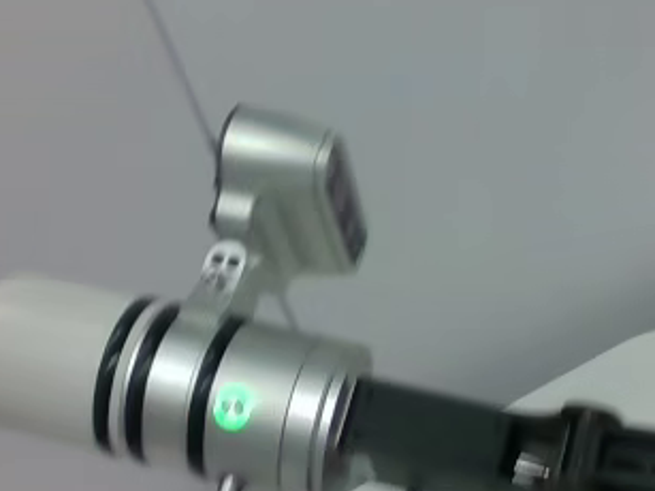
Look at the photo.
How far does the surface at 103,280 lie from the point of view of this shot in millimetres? 798 mm.
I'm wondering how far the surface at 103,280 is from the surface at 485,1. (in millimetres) 298 mm.
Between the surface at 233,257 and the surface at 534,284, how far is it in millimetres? 402 mm.
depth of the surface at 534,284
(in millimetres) 870 mm.
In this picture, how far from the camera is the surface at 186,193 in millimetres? 805 mm.
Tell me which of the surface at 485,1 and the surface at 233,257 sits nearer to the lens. The surface at 233,257.
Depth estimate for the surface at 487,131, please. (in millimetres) 842 mm.
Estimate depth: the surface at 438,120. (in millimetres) 833 mm.
